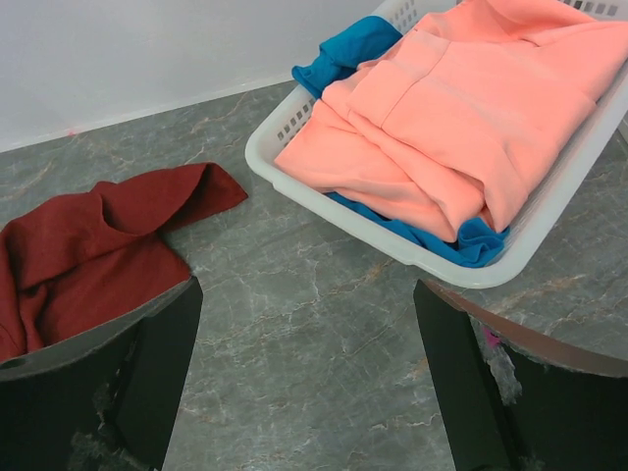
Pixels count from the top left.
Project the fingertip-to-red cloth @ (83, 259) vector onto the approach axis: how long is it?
20.7 cm.

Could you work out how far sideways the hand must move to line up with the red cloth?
28.1 cm to the left.

